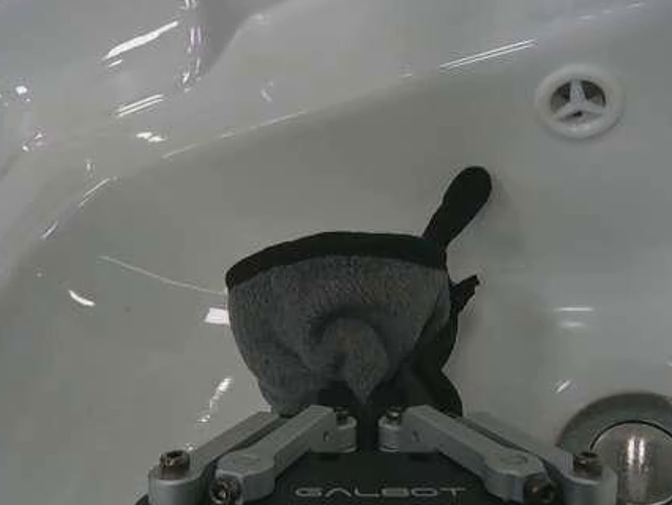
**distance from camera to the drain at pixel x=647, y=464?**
22.8 cm.

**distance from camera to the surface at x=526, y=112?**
22.2 cm.

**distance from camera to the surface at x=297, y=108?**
26.3 cm.

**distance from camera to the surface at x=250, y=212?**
29.7 cm.

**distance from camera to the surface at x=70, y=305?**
30.8 cm.

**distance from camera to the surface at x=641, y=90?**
20.3 cm.

